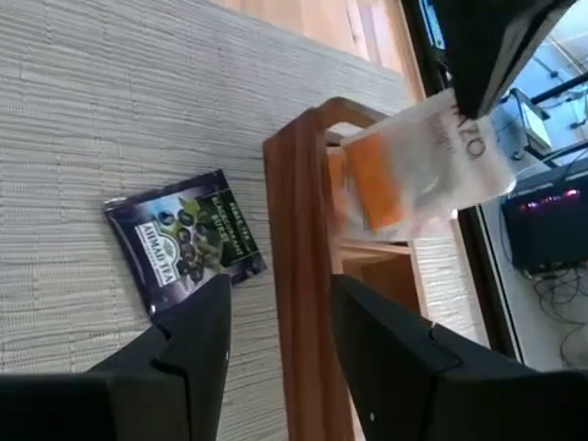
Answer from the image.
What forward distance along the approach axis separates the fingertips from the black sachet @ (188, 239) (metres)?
The black sachet @ (188, 239): 0.103 m.
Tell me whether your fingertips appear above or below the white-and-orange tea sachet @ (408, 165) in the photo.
In the photo, the fingertips are below the white-and-orange tea sachet @ (408, 165).
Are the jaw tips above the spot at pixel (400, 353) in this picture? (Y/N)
Y.
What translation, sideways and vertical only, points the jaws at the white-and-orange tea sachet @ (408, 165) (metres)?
Roughly 0.080 m to the right and 0.006 m up.
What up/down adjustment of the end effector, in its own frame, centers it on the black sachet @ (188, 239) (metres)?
For the arm to point straight at the black sachet @ (188, 239), its up/down shift in the gripper's frame is 0.028 m down.
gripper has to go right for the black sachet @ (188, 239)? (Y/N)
N.
